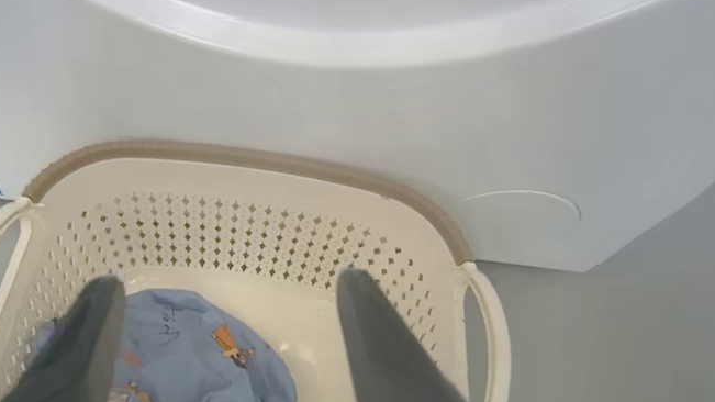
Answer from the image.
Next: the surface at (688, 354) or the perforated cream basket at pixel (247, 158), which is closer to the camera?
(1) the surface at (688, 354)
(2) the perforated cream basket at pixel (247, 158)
2
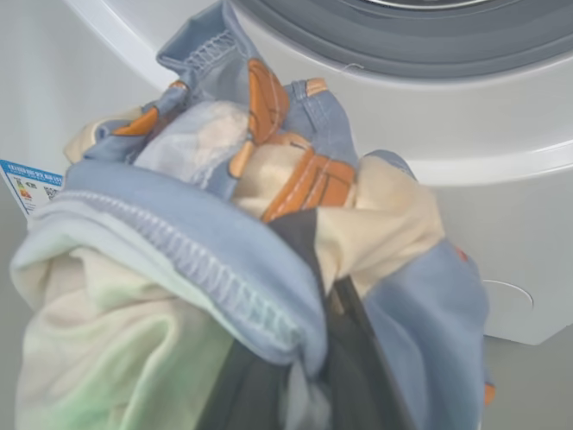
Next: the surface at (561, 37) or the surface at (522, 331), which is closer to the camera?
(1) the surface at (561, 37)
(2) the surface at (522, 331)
1
